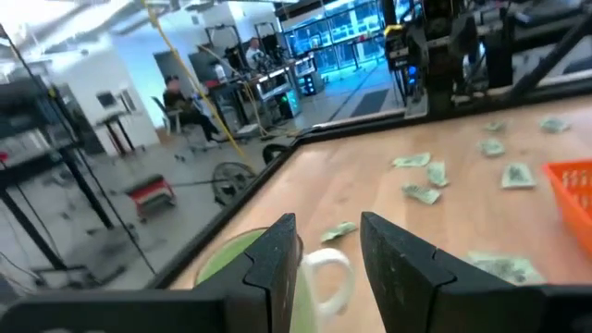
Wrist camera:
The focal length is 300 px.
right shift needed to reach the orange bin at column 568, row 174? yes
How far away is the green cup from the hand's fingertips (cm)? 14.8
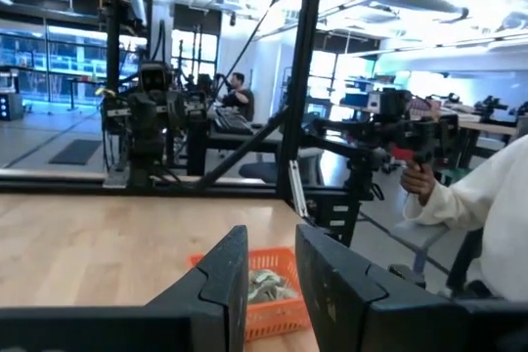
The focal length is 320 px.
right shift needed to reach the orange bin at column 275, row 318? yes
